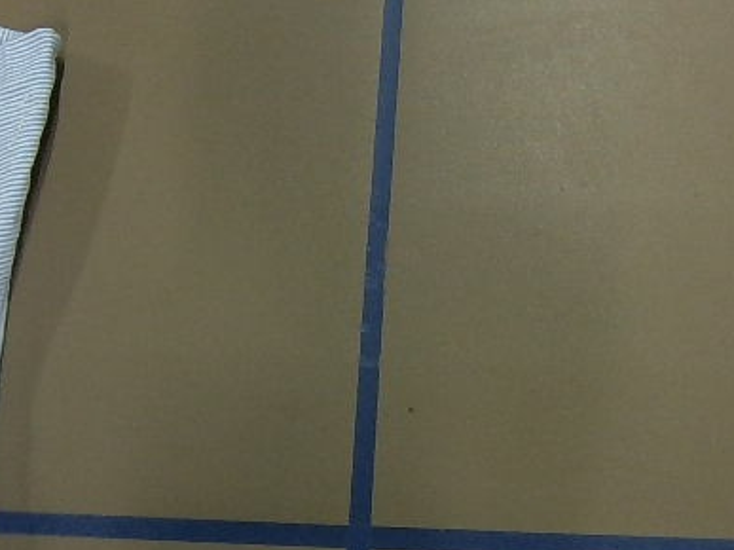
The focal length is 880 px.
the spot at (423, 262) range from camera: 424 millimeters.
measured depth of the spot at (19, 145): 438 millimeters.
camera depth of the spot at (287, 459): 412 millimeters.
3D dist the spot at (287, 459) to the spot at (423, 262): 112 millimeters.
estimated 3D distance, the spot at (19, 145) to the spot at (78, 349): 103 millimeters.
